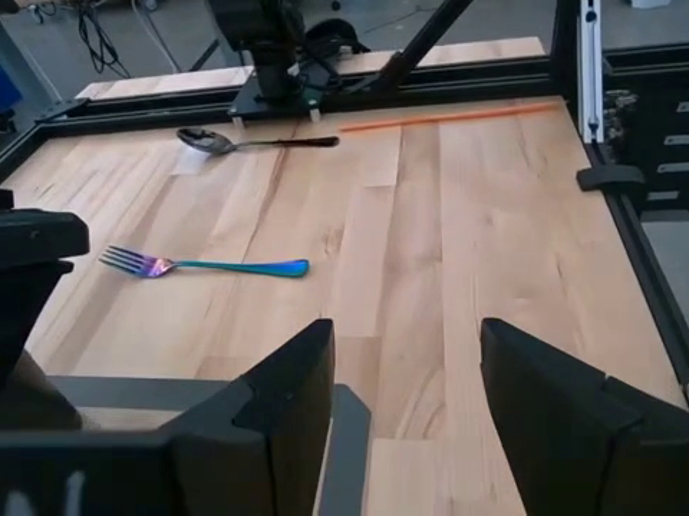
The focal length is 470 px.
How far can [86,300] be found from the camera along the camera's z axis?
1.435 ft

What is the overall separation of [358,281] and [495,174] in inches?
7.42

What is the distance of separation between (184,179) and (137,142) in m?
0.14

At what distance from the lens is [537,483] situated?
77 mm

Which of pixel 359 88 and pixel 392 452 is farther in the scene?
pixel 359 88

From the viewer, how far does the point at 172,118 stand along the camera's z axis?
65.3 cm

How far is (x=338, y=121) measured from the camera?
589 mm

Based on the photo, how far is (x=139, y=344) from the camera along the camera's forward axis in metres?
0.39

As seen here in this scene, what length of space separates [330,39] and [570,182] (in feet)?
1.50

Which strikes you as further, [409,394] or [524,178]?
[524,178]

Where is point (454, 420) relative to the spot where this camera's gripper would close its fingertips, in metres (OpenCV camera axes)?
(0.055, 0.084, 0.184)

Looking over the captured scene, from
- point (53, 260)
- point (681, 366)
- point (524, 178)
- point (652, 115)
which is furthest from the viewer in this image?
point (652, 115)

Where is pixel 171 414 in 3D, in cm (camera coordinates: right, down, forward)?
(-12.2, 11.2, 33.4)

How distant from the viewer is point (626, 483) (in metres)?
0.05

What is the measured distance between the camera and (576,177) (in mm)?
434

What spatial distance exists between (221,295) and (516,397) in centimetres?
35.3

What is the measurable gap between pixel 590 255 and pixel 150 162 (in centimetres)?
51.6

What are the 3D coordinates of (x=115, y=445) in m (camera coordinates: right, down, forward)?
(-0.017, 0.014, 0.036)

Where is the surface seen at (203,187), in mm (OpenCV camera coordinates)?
(-160, -81, 538)

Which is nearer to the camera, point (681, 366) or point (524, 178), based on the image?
point (681, 366)

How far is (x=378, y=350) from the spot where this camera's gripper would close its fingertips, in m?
0.24

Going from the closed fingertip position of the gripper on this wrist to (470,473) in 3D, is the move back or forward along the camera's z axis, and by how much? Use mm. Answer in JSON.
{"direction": "forward", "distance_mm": 160}

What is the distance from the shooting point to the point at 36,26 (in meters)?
2.79

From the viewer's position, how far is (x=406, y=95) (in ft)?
1.90

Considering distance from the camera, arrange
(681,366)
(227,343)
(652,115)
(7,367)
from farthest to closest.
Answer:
(652,115)
(227,343)
(681,366)
(7,367)

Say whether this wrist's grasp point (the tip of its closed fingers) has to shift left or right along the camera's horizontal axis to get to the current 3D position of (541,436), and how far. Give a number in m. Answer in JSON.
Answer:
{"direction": "right", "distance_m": 0.017}

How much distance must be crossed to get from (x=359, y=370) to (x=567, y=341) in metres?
0.15
